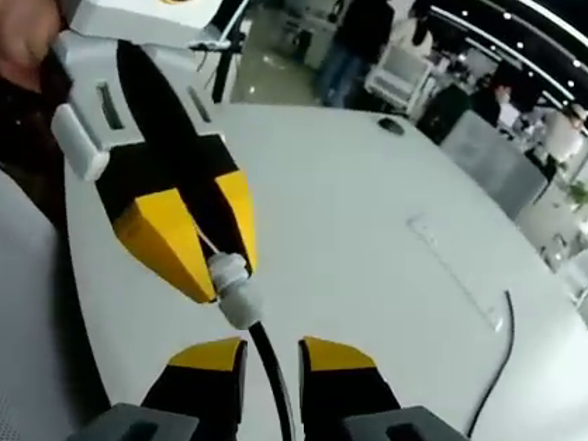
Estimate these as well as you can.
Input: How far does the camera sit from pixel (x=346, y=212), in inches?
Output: It's roughly 20.9 inches from the lens.
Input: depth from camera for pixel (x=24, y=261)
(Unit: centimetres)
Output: Close to 21.8 centimetres.
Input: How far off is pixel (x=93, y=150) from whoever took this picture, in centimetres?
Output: Estimated at 8.2 centimetres.
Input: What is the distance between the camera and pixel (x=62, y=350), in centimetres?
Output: Maybe 21.2 centimetres.
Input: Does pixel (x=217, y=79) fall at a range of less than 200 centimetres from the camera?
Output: yes
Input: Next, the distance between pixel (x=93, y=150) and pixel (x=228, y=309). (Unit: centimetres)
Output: It's about 7.7 centimetres.
